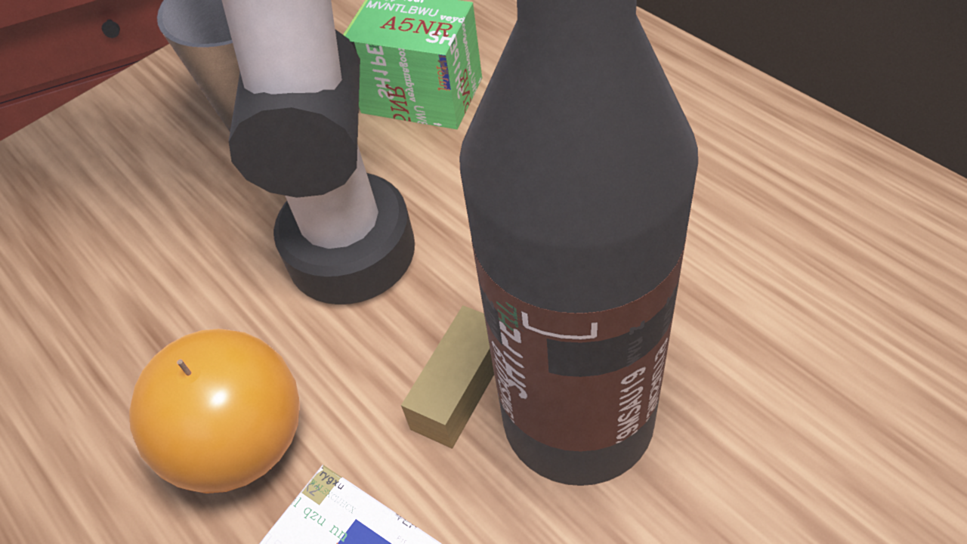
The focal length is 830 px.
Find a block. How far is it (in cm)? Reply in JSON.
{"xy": [452, 381], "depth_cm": 40.2}
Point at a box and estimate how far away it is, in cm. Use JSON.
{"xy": [417, 60], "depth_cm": 50.2}
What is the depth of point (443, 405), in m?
0.394
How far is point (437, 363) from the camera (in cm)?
40.8
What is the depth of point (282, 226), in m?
0.460
